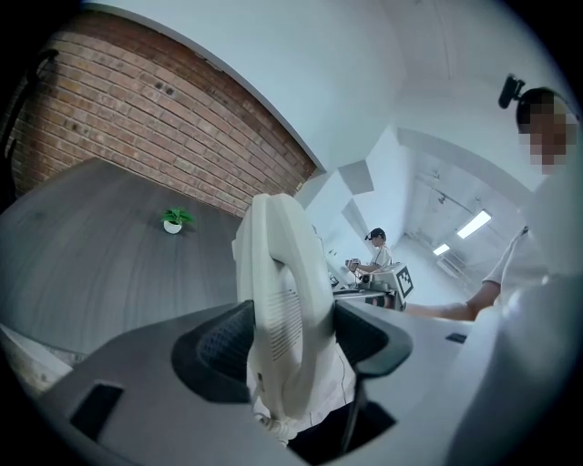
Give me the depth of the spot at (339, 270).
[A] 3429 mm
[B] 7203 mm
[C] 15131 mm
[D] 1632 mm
[D]
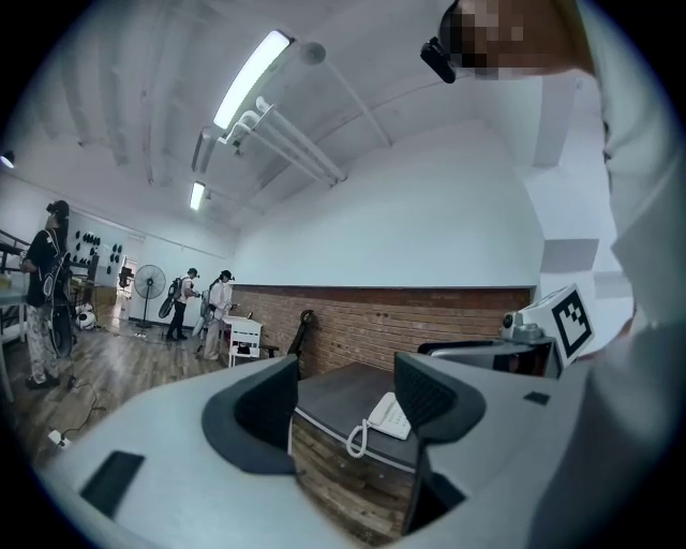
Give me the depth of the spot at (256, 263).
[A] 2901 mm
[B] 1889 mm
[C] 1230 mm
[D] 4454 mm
[A]
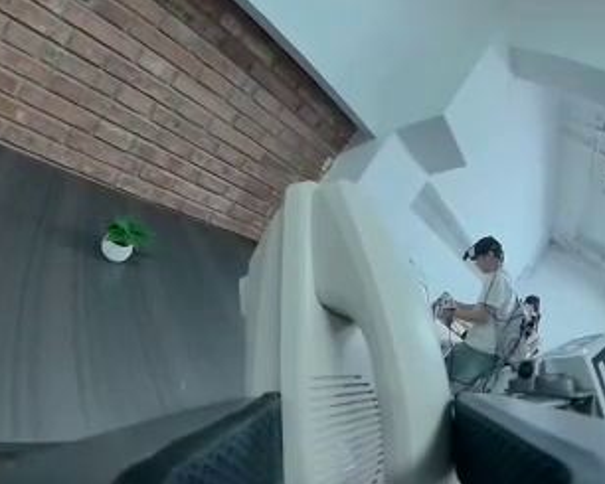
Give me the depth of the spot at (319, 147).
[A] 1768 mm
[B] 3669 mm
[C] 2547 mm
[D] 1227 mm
[D]
